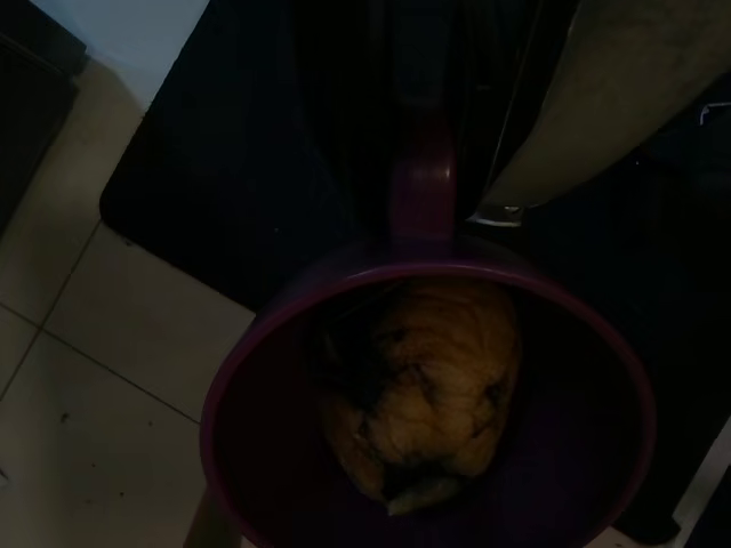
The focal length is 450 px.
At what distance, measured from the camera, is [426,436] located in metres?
0.145

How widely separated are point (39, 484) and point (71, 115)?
48.0cm

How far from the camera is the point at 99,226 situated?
57.8cm

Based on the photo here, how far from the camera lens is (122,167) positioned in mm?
576

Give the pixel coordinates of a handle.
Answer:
(423, 194)

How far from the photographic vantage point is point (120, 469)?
58.5cm

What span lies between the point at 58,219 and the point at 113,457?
1.036ft

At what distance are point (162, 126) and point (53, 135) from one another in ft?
0.452

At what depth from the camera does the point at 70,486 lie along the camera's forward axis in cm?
58.5

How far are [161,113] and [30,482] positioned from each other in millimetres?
508

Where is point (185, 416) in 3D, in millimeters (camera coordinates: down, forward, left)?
(175, 585, 234)

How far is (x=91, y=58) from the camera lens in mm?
576

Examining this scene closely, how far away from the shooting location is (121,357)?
1.909ft

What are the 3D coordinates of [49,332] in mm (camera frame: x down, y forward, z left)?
(67, 581, 409)

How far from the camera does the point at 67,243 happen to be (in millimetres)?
578
